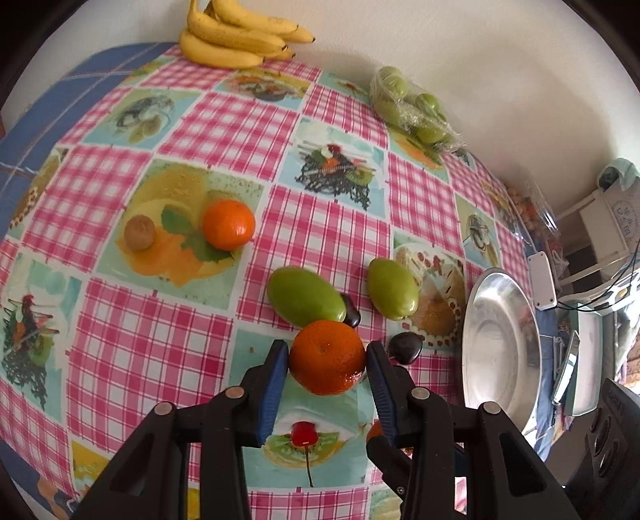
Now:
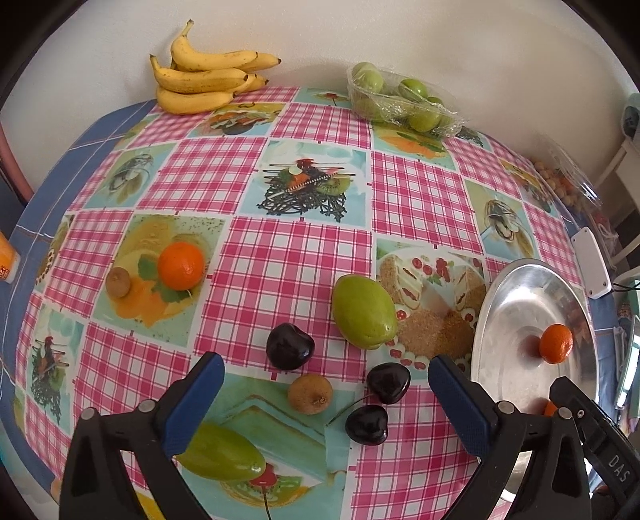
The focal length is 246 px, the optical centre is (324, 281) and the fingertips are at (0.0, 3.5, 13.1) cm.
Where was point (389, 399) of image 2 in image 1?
[407, 361]
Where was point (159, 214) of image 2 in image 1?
[187, 163]
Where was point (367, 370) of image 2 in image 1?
[387, 337]
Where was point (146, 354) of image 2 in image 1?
[175, 317]
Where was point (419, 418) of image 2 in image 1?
[420, 379]
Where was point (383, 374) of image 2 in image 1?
[408, 342]
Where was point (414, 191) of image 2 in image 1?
[419, 195]
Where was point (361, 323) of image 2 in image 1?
[400, 300]
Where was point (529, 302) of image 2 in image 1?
[493, 301]
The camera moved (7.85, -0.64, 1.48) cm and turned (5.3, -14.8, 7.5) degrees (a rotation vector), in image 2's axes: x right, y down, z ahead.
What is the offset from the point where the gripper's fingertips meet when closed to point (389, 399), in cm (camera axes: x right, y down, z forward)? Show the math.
Match in image 1: (407, 361)
Lens distortion: large, but it mostly cancels out here
Corrected for the turn = (407, 361) rotated by (-5.3, 14.8, -7.5) degrees = (505, 382)
Shift in x = 505 - 389 = 116 px
Pixels from centre = 505 - 324 = 181 px
Depth = (focal length · move right - pixels from centre · move ahead) / shift = (246 · 7.85 - 181 · 1.48) / 116 = (1931.1 - 267.88) / 116 = 1663.22 / 116 = 14.3 cm
Right of the camera ≈ 4.2 cm
Down from the camera ≈ 7.6 cm
Offset = (right, down, depth) - fingertips = (4.2, 7.6, 14.3) - (0.0, 3.5, 13.1) = (4.2, 4.1, 1.2) cm
Between the fingers? no
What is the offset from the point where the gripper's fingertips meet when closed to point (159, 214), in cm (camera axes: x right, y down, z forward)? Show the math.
Match in image 1: (187, 163)
Lens distortion: too large to triangulate
Depth by eye ≈ 19.5 cm
Right of the camera ≈ -16.2 cm
Down from the camera ≈ -6.7 cm
Offset = (right, down, depth) - fingertips = (-16.2, -6.7, 19.5) - (0.0, 3.5, 13.1) = (-16.2, -10.2, 6.4) cm
Between the fingers? no
